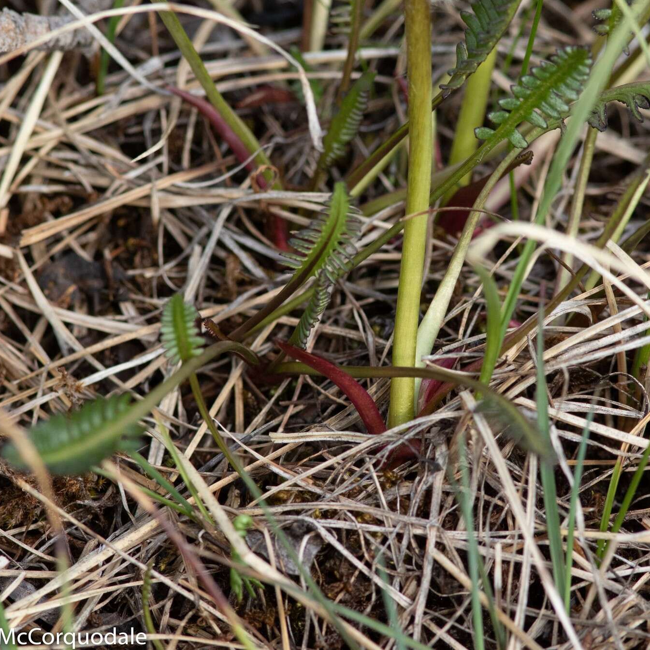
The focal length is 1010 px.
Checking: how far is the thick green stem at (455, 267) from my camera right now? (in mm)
Approx. 192 millimeters.

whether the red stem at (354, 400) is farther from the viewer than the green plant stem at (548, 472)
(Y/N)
Y.

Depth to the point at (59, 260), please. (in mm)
Approx. 234 millimeters.

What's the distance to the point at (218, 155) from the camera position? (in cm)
Approx. 24.5 centimeters.

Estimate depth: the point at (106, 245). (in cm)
Approx. 23.8 centimeters.

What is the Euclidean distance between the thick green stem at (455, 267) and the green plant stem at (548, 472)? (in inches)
Approx. 1.9 inches.

